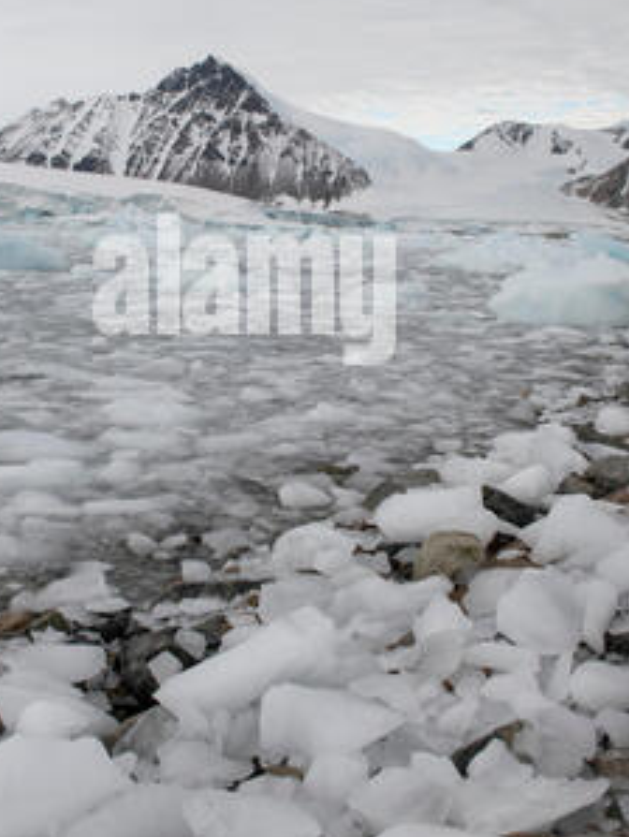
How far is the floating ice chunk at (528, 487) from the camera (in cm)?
300.4
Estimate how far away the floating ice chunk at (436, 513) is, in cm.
272.9
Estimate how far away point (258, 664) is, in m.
1.821
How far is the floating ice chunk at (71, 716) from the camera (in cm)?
170.0
